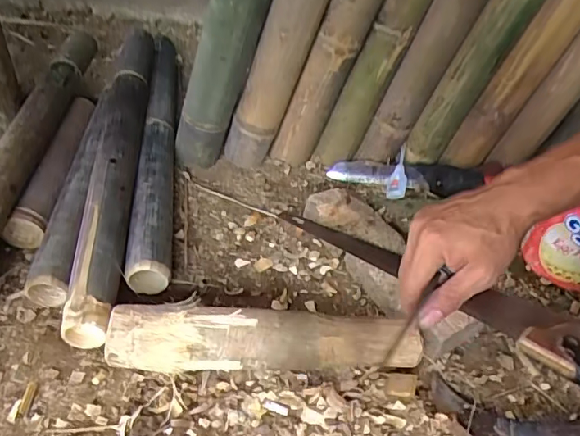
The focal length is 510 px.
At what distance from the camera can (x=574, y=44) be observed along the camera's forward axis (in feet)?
2.614

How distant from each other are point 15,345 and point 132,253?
6.71 inches

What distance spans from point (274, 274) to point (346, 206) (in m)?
0.154

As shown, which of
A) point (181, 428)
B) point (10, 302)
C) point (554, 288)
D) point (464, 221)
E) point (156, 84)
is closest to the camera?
point (464, 221)

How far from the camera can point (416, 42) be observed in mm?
794

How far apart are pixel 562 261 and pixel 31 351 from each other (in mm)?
729

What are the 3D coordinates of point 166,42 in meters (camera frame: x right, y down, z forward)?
(-0.248, -0.353, 1.022)

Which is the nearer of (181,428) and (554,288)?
(181,428)

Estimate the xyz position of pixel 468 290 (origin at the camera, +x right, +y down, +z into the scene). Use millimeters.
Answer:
(139, 56, 394)

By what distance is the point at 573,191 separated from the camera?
1.277 ft

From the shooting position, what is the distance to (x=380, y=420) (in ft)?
1.878

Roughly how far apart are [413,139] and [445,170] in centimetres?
7.8

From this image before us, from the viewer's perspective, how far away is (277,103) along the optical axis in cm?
79.1

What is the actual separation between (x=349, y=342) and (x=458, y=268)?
0.229 metres

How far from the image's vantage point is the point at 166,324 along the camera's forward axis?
565 mm

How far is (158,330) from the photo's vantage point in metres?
0.560

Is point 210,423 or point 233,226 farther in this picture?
point 233,226

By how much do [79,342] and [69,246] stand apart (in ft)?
0.420

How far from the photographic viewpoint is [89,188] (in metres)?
0.706

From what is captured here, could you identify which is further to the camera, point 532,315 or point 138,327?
point 532,315

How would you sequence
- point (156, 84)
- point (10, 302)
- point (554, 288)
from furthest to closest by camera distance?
point (156, 84) > point (554, 288) > point (10, 302)

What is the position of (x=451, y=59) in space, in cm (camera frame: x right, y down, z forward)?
(26.4, -25.9, 83.0)

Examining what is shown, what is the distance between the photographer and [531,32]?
0.777m
